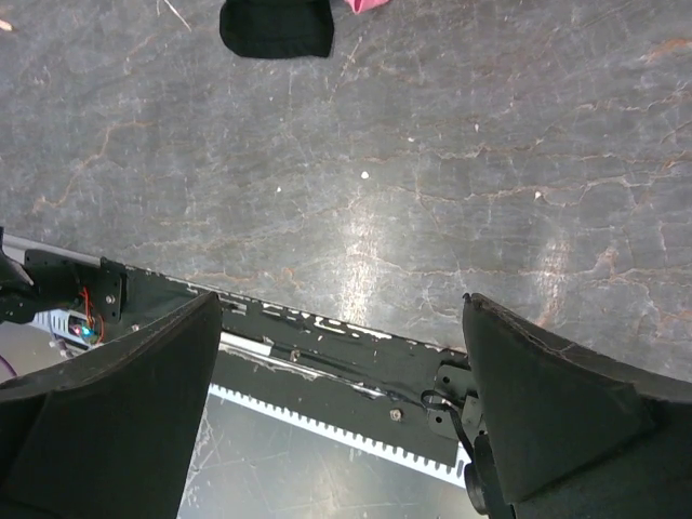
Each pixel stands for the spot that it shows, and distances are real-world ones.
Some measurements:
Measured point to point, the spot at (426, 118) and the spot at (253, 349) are 30.8 cm apart.
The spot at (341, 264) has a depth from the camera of 43.3 cm.
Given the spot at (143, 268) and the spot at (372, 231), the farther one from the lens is the spot at (143, 268).
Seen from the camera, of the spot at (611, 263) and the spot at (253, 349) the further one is the spot at (253, 349).
